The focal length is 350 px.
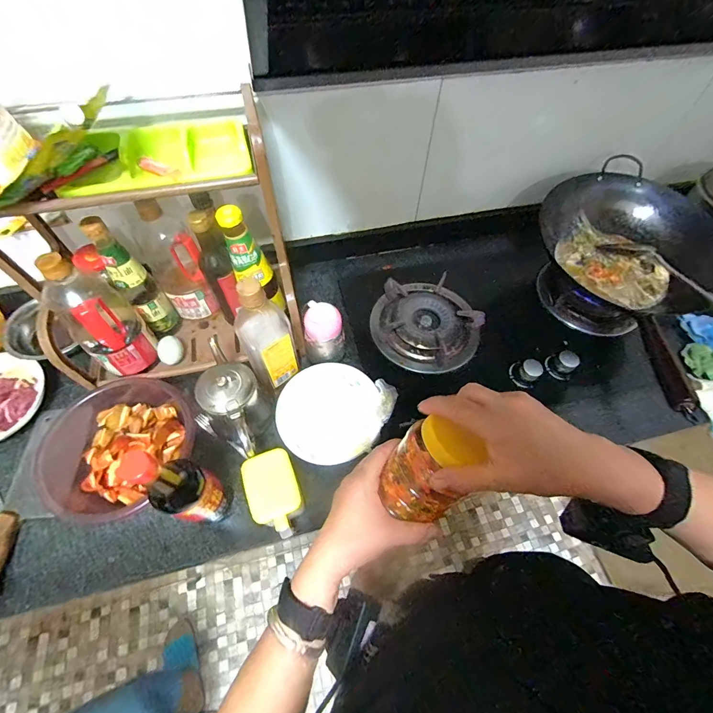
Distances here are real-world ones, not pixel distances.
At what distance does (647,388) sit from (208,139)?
2.953ft

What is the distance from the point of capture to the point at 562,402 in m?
0.84

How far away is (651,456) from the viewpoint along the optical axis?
0.990 feet

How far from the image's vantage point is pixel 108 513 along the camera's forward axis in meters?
0.54

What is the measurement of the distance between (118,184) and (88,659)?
1383 millimetres

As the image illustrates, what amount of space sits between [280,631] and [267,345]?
0.35 metres

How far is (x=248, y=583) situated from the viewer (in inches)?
46.29

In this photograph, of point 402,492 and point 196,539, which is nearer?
point 402,492

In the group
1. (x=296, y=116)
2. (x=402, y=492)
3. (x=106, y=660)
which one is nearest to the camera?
(x=402, y=492)

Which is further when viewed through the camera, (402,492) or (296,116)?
(296,116)

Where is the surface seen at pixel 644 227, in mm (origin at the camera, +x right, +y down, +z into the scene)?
(614, -276, 749)

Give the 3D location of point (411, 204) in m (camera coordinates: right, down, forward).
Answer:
(0.126, -0.349, 0.808)

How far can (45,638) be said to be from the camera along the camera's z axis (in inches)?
43.31

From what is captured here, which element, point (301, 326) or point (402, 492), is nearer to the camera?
point (402, 492)

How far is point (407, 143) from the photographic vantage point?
0.71m

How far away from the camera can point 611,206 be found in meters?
0.75

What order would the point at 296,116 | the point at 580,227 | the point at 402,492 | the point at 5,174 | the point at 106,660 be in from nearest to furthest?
the point at 402,492, the point at 5,174, the point at 296,116, the point at 580,227, the point at 106,660

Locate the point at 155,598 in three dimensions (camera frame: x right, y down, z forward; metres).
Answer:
(-0.654, 0.787, 1.143)

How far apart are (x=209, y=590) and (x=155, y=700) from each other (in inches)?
16.67

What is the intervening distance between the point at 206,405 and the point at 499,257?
2.329 feet

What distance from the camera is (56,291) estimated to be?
533 millimetres

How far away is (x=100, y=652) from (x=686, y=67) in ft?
6.98

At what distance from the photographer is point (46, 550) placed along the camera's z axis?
531mm
